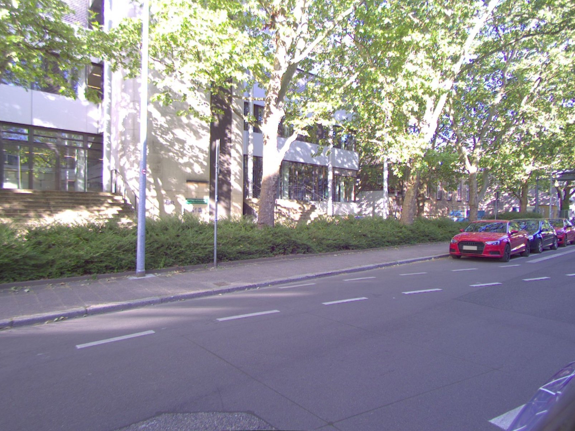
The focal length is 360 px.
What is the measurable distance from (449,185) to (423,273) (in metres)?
43.3

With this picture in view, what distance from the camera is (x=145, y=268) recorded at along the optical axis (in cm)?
797

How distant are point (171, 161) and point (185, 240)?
8.65 metres

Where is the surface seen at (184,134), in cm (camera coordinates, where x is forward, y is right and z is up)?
(1732, -509, 385)

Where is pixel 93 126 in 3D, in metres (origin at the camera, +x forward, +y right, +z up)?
(18.72, -10.56, 4.68)

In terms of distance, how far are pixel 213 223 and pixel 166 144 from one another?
7222 mm

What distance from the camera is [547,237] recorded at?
53.6 feet

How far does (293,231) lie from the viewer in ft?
45.2

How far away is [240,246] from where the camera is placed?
394 inches

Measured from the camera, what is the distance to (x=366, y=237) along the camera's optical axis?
47.3 feet

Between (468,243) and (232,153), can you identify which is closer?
(468,243)

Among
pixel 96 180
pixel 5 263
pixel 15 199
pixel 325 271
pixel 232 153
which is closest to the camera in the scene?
pixel 5 263

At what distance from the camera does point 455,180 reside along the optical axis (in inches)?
1855

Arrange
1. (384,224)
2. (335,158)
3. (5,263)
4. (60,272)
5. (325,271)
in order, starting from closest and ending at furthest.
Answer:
(5,263), (60,272), (325,271), (384,224), (335,158)

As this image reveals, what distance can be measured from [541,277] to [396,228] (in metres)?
7.39

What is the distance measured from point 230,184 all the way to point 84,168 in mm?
7973

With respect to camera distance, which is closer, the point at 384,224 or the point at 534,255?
the point at 534,255

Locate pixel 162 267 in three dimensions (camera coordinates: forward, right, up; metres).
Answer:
(8.36, -2.98, -1.20)

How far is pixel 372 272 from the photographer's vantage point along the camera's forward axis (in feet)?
31.6

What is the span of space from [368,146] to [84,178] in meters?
28.7

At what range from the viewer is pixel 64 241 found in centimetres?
751

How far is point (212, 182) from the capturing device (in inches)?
725

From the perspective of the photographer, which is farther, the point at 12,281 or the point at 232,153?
the point at 232,153
